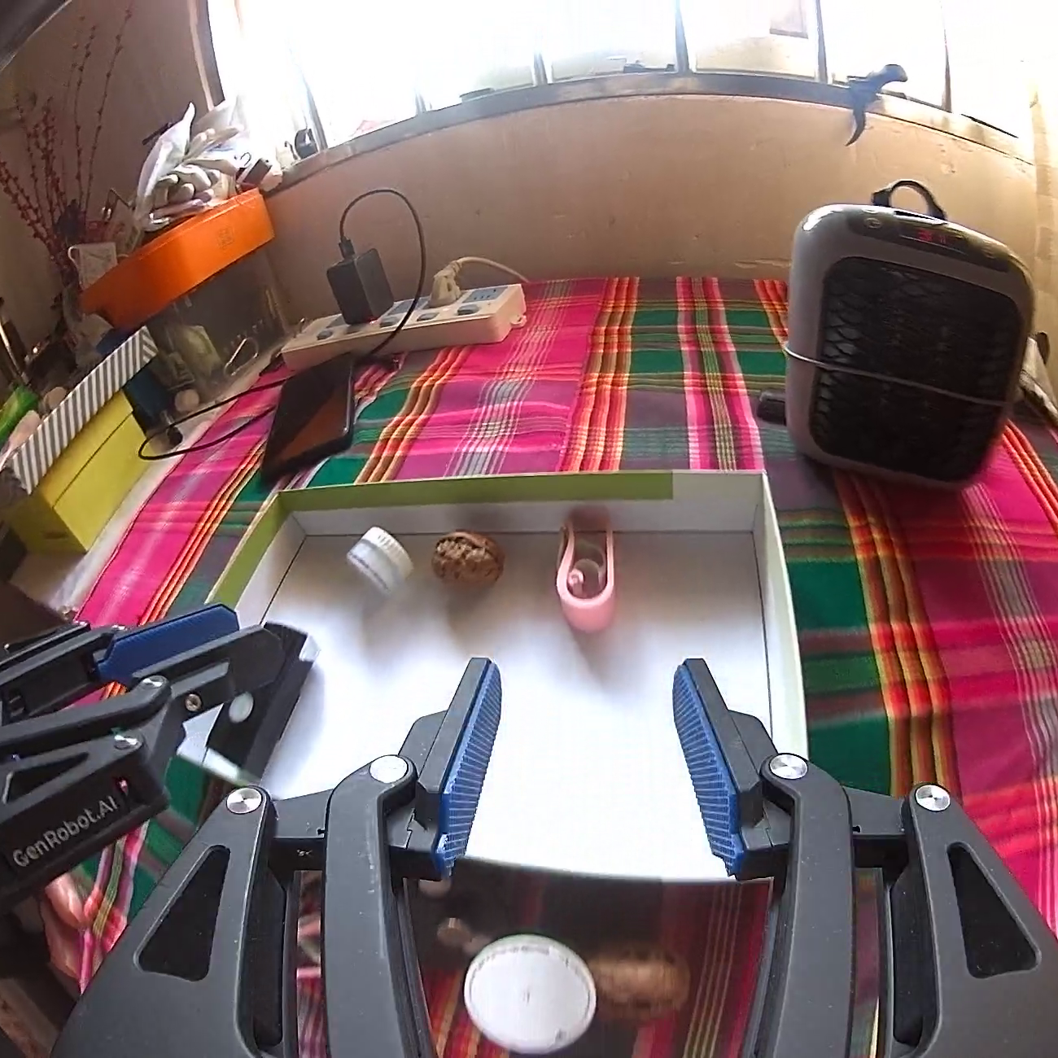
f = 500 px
Operator: A curtain drawn across the picture starting from the left side would cover which first, the grey heater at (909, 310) or the walnut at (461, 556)?
Robot: The walnut.
Operator: If you stood facing the lens, would the walnut be on your right compared to the grey heater?
Robot: Yes.
